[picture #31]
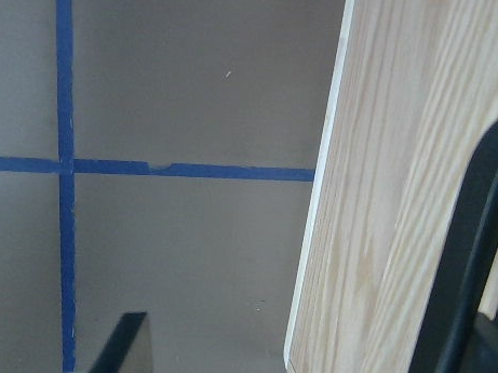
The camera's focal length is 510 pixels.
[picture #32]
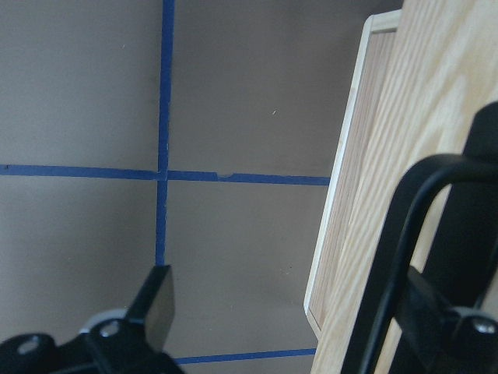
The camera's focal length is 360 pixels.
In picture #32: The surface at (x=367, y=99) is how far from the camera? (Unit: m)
around 0.339 m
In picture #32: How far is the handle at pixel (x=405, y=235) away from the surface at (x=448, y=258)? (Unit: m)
around 0.041 m
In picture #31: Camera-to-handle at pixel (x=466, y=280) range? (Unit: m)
around 0.122 m
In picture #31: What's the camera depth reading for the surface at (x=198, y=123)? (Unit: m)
around 0.353 m
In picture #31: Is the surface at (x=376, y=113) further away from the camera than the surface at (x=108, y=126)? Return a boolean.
false
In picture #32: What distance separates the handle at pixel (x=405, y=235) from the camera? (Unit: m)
around 0.124 m
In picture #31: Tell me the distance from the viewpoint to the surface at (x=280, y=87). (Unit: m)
around 0.358 m
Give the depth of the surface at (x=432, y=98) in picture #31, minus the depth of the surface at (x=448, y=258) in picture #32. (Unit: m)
0.092 m
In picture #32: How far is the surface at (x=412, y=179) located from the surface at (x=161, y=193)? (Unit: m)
around 0.283 m
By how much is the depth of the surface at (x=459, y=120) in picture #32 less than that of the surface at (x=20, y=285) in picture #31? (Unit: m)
0.192 m
